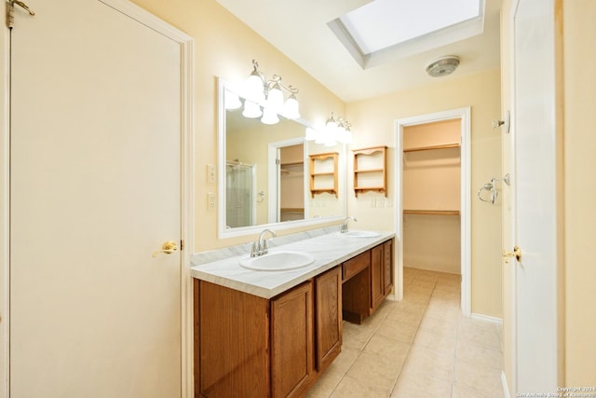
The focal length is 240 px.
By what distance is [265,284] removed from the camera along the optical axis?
1124 mm

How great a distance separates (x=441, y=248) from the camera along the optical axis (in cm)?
382

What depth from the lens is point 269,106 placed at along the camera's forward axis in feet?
6.20

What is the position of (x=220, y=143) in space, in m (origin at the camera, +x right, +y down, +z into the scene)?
(-0.50, -0.36, 1.55)

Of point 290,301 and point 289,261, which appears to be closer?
point 290,301

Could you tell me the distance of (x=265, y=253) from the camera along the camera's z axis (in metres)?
1.70

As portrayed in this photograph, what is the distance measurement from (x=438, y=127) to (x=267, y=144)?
9.82 ft

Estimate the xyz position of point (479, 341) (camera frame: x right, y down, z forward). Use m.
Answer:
(1.51, 1.19, 2.01)

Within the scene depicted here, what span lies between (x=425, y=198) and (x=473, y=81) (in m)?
1.86

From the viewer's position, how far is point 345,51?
2.09 metres

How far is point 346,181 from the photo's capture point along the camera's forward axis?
314 cm

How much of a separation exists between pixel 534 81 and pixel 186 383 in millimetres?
2100

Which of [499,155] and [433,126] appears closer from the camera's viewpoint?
[499,155]

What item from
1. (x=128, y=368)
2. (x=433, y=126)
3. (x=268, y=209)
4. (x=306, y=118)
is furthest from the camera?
(x=433, y=126)

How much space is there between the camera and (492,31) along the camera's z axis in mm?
1839

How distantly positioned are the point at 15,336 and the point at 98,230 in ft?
1.39

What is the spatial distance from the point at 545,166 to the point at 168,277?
1617mm

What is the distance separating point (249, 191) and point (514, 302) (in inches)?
66.3

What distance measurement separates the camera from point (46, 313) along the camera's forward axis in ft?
3.01

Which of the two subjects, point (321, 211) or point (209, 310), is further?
point (321, 211)

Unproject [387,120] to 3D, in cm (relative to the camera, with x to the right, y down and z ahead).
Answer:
(108, -94, 291)

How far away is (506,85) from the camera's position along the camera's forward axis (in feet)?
4.69

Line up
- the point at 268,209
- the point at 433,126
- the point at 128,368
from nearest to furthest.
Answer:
the point at 128,368 → the point at 268,209 → the point at 433,126
